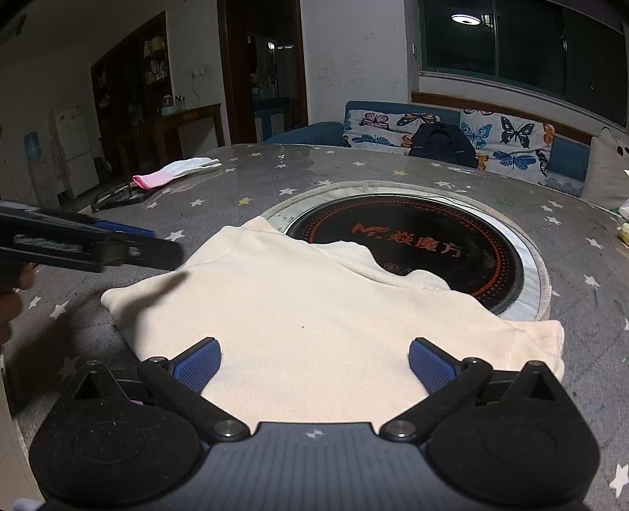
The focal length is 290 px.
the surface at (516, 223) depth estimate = 29.3 centimeters.
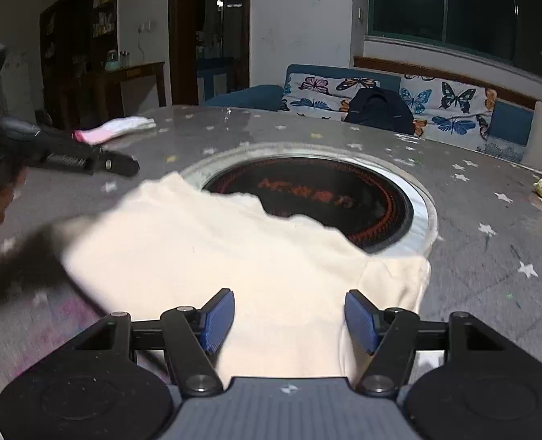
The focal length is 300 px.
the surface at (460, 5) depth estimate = 166.4 centimeters.
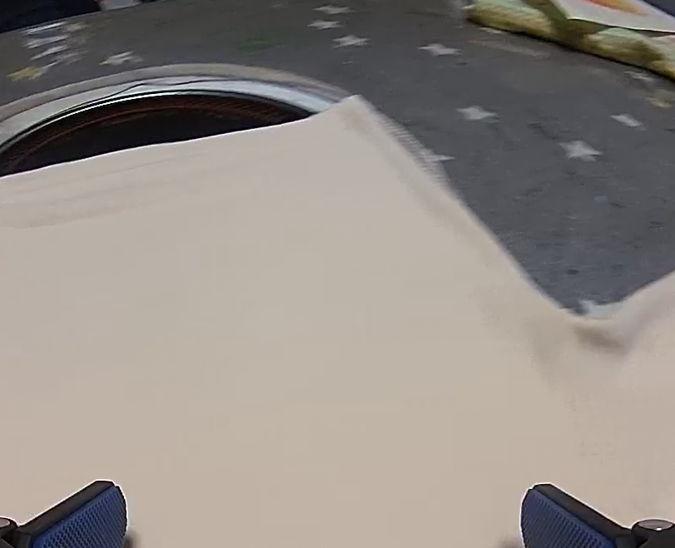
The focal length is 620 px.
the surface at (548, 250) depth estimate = 27.9 centimeters.
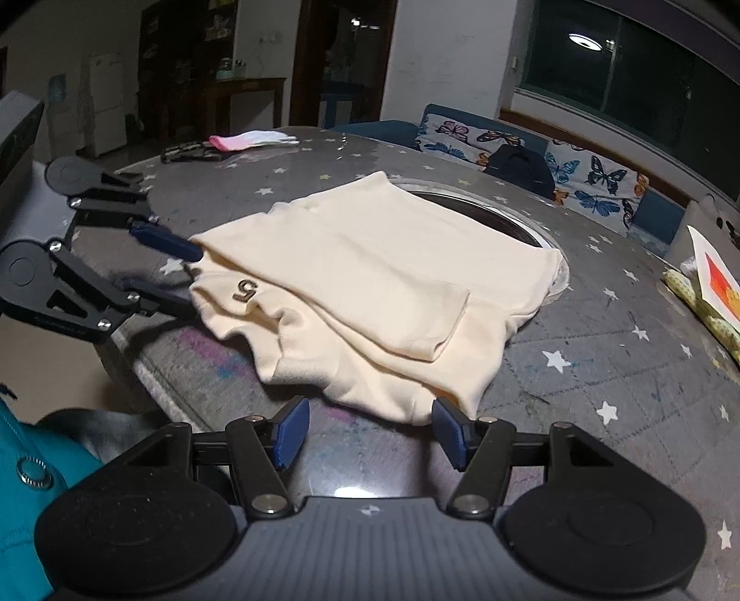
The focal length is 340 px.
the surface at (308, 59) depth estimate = 218.0 centimeters.
